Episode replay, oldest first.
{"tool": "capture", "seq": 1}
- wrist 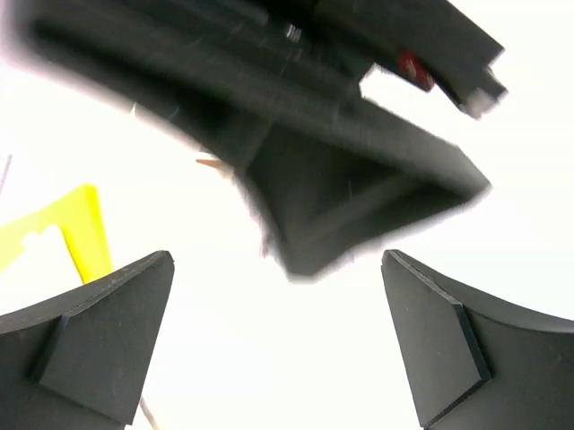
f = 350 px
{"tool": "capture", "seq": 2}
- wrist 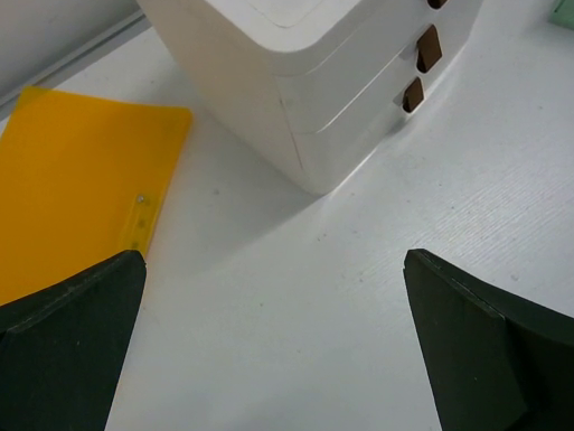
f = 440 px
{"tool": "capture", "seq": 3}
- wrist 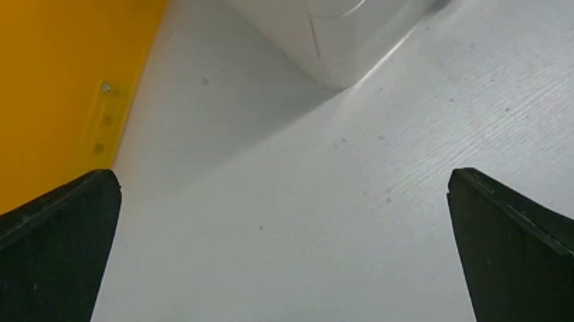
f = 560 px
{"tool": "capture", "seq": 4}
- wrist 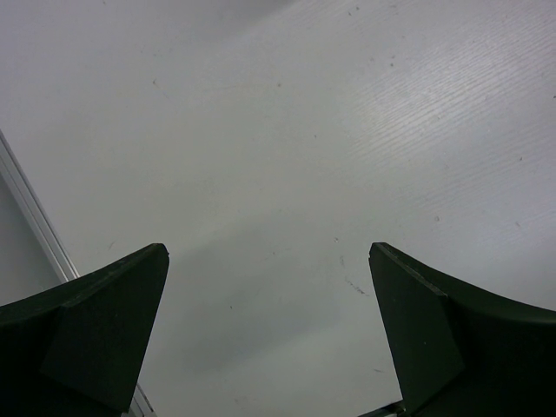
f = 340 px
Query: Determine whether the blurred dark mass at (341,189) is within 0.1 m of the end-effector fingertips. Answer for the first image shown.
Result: Yes
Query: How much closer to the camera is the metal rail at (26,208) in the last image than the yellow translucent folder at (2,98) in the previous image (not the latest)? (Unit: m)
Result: 0.11 m
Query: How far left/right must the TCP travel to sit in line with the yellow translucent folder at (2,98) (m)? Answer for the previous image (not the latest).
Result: Left 0.25 m
